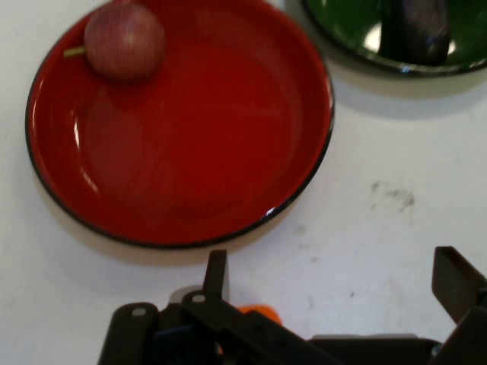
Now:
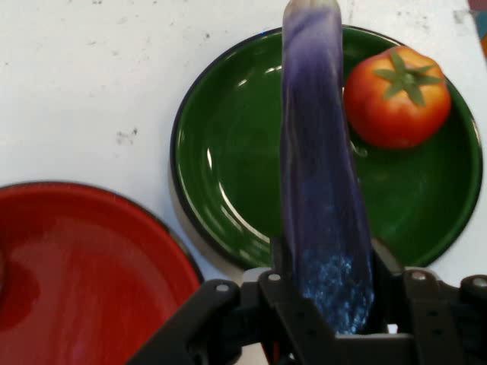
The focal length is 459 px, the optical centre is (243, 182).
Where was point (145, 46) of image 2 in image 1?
out of view
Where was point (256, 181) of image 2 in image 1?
[354, 12]
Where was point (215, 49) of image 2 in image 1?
out of view
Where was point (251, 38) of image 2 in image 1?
out of view
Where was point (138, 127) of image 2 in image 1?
out of view
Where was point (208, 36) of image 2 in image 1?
out of view
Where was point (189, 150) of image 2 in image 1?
out of view
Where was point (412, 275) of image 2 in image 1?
on the gripper
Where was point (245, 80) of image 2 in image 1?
out of view
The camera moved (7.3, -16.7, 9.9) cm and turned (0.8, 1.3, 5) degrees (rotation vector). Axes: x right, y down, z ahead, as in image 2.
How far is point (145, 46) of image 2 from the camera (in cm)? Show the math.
Same point in image 1: out of view, so can't triangulate
Depth by eye ≈ 42.1 cm
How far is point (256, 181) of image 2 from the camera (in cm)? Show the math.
Same point in image 1: (354, 12)
Lens distortion: small
Without the rotation = (354, 12) rotated by (-0.8, -1.3, -5) degrees = (328, 12)
Disparity in y = 12 - 181 = -169 px
Pixels from centre = 12 - 182 = -170 px
Depth = (focal length * move down - pixels from centre * move ahead) / disparity = (459 * (-16.7) - (-170) * 9.9) / (-169) = (-7665.3 - (-1683)) / (-169) = -5982.3 / (-169) = 35.4 cm
